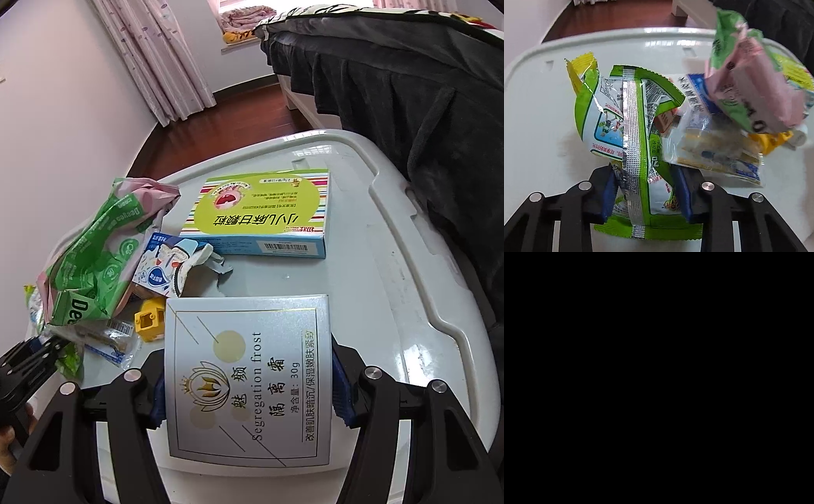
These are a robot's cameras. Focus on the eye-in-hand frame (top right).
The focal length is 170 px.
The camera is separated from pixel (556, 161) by 13.4 cm.
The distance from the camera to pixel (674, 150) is 9.9 cm.
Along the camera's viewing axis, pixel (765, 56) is 7.4 cm out.
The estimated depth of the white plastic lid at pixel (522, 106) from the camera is 16.2 cm.
